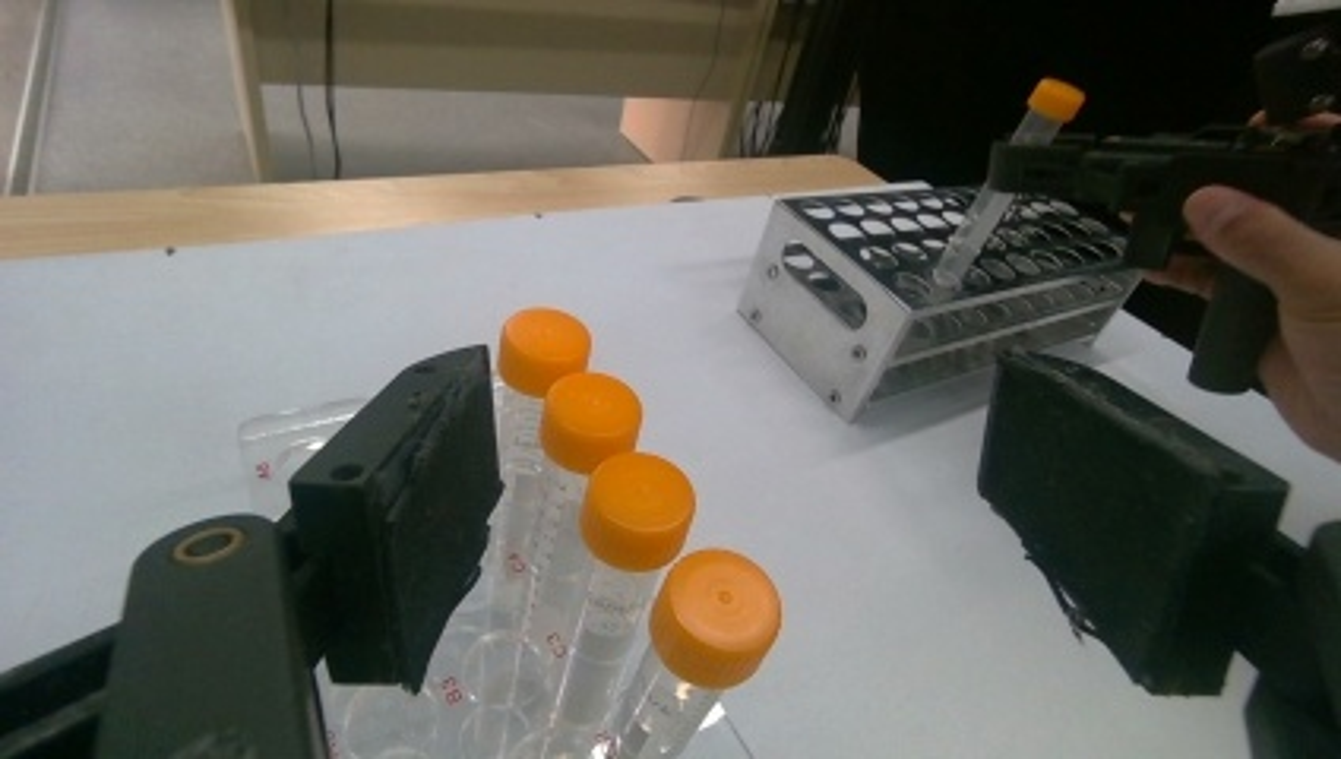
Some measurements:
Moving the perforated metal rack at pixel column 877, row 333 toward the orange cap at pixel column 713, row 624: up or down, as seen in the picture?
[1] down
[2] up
[1] down
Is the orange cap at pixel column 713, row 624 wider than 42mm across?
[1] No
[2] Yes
[1] No
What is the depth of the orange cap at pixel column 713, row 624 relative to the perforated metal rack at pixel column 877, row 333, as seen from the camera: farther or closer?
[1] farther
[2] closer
[2] closer
